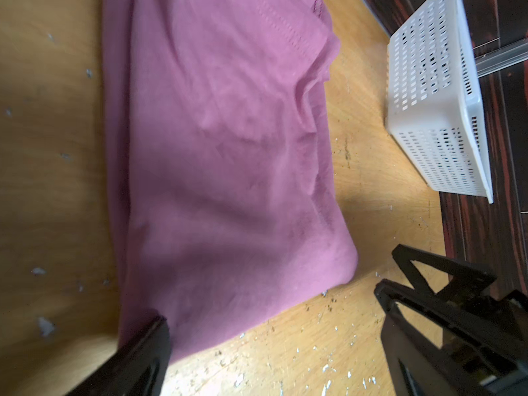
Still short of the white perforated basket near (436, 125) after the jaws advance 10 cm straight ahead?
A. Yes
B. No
A
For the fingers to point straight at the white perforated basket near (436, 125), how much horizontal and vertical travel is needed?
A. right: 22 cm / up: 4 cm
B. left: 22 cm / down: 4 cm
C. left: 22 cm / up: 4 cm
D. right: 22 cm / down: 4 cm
A
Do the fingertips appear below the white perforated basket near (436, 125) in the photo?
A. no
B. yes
B
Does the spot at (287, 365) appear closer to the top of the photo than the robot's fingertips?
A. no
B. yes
A
